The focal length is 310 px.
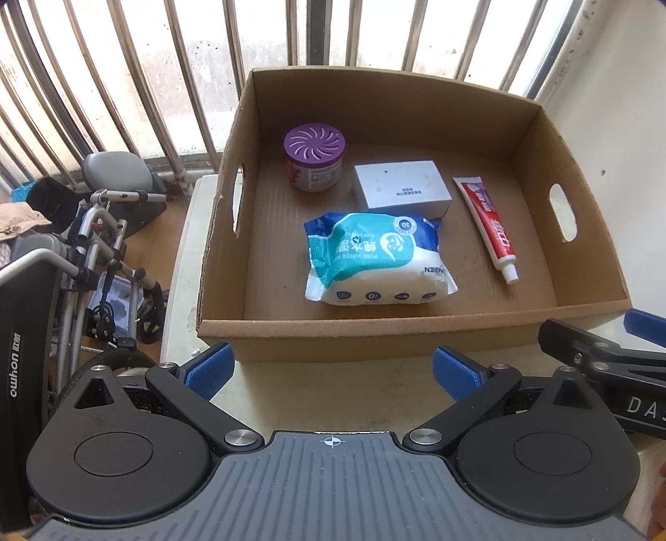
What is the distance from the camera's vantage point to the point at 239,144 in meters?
0.248

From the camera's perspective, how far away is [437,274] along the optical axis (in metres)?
0.245

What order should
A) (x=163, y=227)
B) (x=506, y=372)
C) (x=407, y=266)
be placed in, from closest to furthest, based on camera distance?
1. (x=506, y=372)
2. (x=407, y=266)
3. (x=163, y=227)

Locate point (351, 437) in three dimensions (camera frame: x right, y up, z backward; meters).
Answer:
(0.003, -0.036, -0.062)

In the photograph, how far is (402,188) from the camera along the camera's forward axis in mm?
287

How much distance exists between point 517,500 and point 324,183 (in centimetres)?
32.4

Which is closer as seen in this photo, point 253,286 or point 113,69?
point 253,286

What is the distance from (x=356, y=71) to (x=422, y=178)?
0.431ft

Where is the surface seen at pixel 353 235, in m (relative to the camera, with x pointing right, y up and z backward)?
(0.013, 0.032, -0.241)

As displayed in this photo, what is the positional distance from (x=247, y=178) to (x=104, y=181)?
1.625 ft

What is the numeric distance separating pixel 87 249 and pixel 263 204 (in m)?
0.304

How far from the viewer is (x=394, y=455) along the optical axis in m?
0.056

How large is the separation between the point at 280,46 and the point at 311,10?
0.115 m

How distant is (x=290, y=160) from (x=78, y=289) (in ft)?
1.169

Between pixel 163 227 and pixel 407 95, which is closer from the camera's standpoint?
pixel 407 95

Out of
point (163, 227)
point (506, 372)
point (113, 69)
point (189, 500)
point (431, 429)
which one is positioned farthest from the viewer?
point (163, 227)

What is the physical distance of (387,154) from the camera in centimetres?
37.2

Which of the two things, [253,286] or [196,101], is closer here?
[253,286]

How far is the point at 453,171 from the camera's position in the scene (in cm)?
37.5

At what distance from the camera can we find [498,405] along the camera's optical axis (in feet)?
0.245

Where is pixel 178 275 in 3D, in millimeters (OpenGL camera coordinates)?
(-172, 1, -307)

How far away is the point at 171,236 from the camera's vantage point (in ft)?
2.758

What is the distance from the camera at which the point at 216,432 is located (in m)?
0.061
